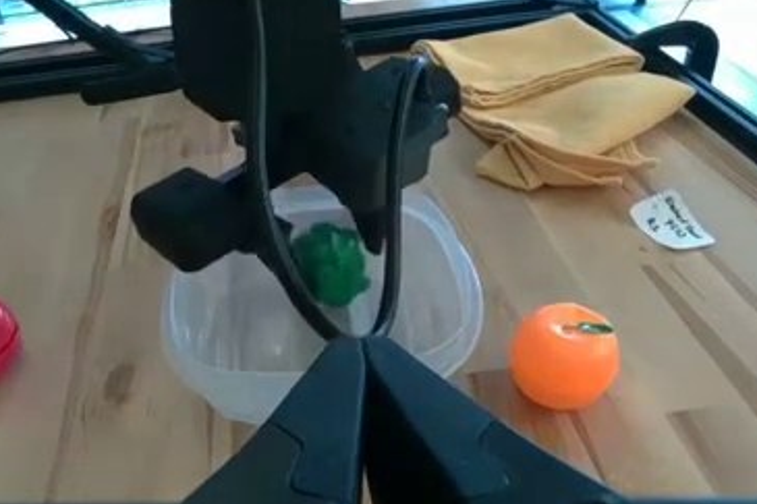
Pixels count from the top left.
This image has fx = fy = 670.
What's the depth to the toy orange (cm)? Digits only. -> 32.8
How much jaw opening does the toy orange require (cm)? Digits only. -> 5.0
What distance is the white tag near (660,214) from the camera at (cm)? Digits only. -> 47.4
